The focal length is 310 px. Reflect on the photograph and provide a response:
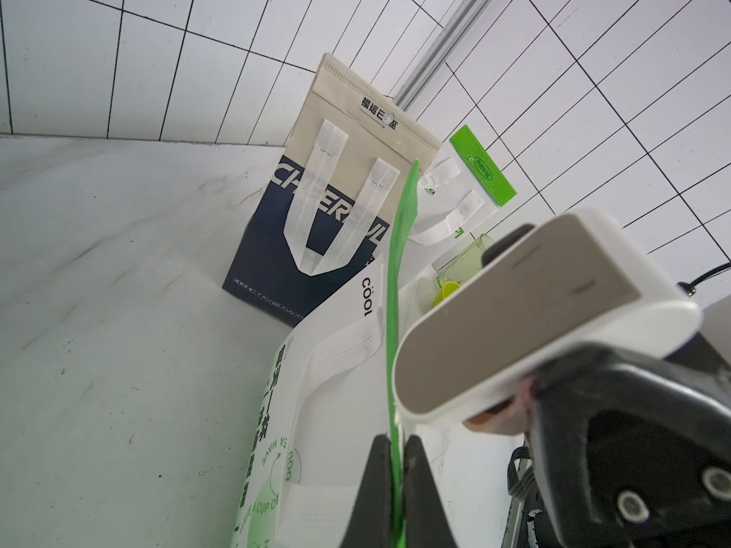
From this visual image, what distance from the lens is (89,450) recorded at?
0.252 meters

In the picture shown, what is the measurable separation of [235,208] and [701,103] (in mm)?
719

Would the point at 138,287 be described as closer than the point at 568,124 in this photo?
Yes

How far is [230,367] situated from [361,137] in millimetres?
257

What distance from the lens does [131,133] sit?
1.383ft

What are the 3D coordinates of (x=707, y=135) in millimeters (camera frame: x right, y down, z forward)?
(538, -205, 437)

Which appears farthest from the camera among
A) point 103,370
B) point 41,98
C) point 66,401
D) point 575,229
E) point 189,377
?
point 41,98

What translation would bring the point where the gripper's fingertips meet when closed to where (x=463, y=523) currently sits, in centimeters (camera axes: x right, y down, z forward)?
(12.8, 27.1, 31.8)

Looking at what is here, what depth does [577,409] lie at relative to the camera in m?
0.057

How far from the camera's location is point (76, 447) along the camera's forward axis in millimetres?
249

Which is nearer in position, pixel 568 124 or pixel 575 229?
pixel 575 229

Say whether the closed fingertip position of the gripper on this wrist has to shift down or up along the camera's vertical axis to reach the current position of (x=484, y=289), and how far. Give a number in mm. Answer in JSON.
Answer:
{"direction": "up", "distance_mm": 47}

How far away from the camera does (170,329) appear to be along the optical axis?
324 mm

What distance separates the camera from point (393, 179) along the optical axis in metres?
0.292

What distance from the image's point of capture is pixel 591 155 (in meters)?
0.530

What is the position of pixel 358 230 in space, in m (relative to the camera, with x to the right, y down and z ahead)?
(-0.005, -0.041, 0.315)

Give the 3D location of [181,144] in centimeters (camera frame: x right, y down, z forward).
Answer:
(-24.8, -16.5, 44.5)

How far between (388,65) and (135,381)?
60.7cm

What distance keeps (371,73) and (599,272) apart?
639mm

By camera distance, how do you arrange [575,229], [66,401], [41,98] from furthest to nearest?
[41,98] > [66,401] > [575,229]

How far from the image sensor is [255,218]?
31.1 cm

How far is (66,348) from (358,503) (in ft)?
1.032

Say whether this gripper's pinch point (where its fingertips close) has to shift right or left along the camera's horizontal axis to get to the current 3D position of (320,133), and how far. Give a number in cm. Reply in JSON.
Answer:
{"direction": "left", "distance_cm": 4.7}

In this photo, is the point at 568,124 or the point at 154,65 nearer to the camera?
the point at 154,65

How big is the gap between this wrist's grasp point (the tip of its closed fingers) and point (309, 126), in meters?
0.254

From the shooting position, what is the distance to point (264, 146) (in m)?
0.562

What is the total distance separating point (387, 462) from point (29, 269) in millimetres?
355
